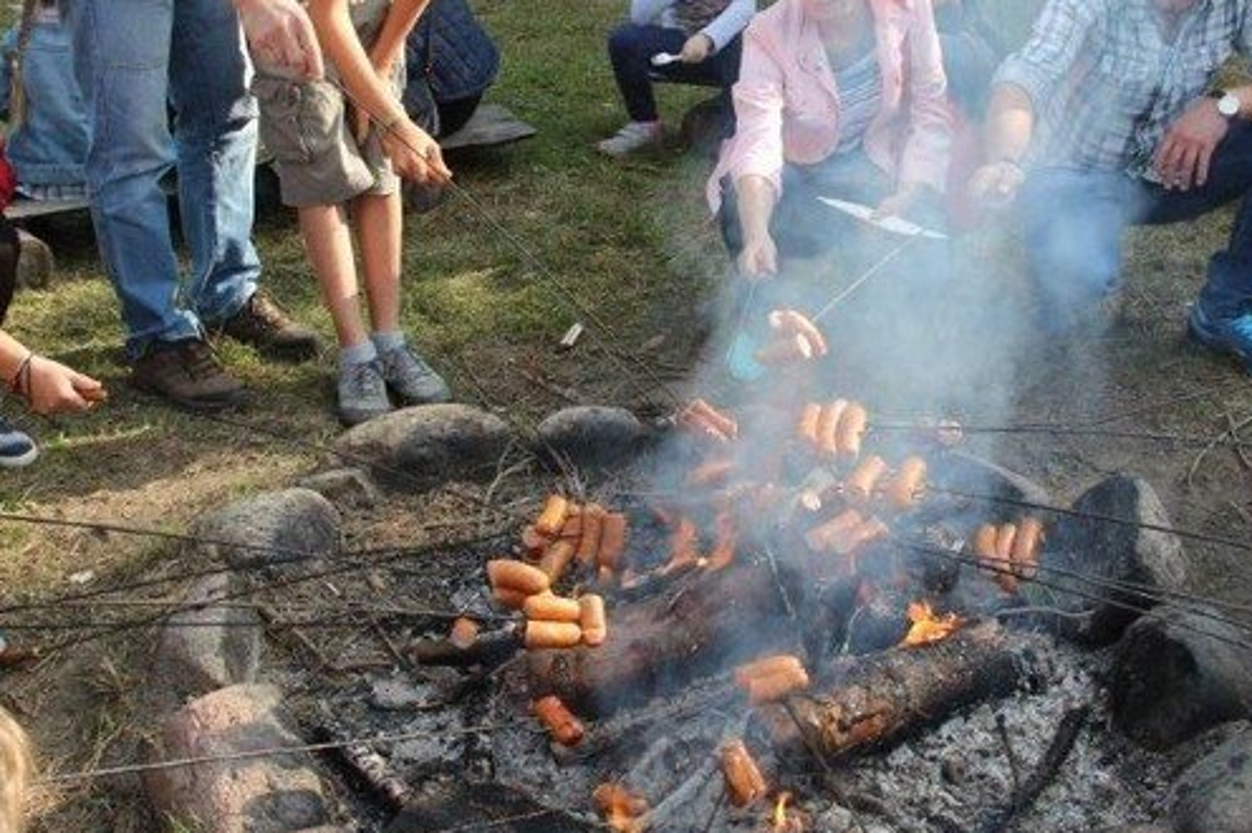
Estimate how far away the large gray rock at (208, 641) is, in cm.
364.1
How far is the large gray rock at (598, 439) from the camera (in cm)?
461.3
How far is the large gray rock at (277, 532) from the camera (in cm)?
406.2
